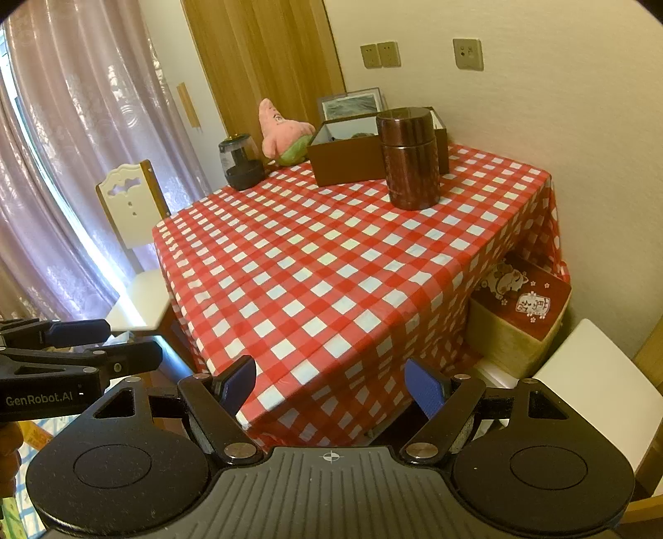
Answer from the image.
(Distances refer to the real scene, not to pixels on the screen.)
**Question:** need distance the spot at (160,217) to the spot at (341,356)
Reply in plain English.
**Answer:** The spot at (160,217) and the spot at (341,356) are 112.0 cm apart.

**Question:** Estimate, in the real 3D scene, the distance from the spot at (75,260) to the spot at (368,58). Reply in plain English.
**Answer:** In the real scene, the spot at (75,260) and the spot at (368,58) are separated by 177.2 cm, point to point.

**Question:** If I'm looking through this camera, how far away is the spot at (341,356)? Reply in plain English.
**Answer:** The distance from the camera to the spot at (341,356) comes out to 38.5 cm.

**Question:** In this image, which is closer: the spot at (160,217) or the spot at (466,394)? Reply in plain English.
**Answer:** When the spot at (160,217) and the spot at (466,394) are compared by distance to the camera, the closer is the spot at (466,394).

**Question:** Guess how far the spot at (565,302) is from the lens. Reply in plain English.
**Answer:** The spot at (565,302) lies at roughly 59.9 cm from the camera.

**Question:** If you measured from the camera, would the spot at (368,58) or the spot at (134,273) be closer? Reply in plain English.
**Answer:** The spot at (368,58) and the spot at (134,273) differ in depth, and the closer of them is the spot at (368,58).

**Question:** Estimate the camera's range to the spot at (75,260). Reply in plain English.
**Answer:** Looking through the camera, the spot at (75,260) is about 133.3 cm away.

